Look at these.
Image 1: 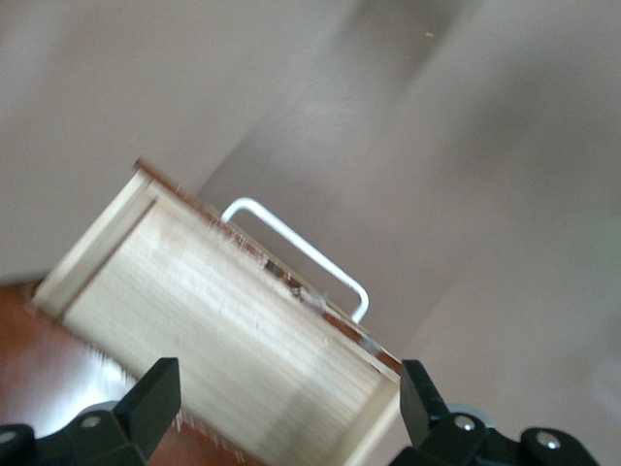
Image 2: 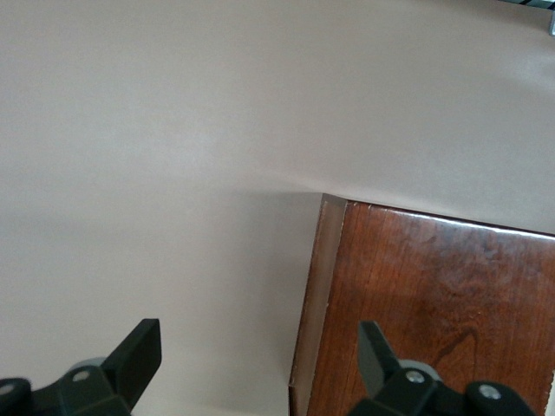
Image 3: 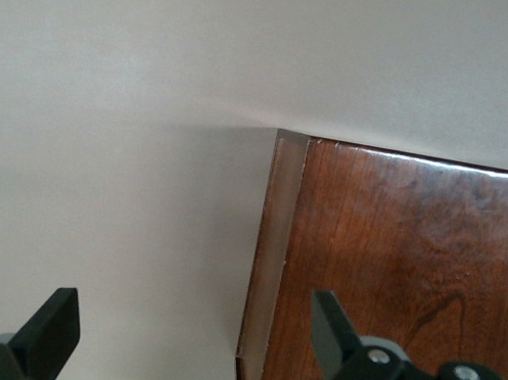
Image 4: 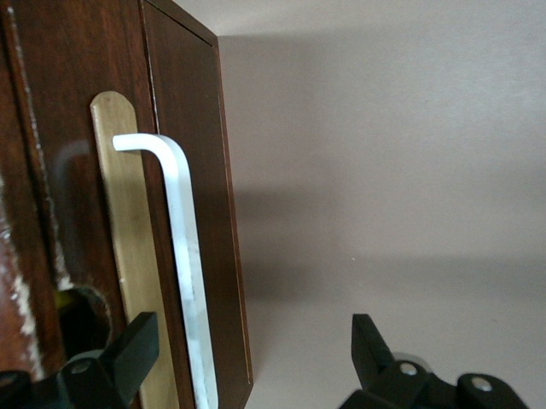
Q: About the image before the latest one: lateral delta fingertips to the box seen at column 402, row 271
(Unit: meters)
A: Right 0.172 m.
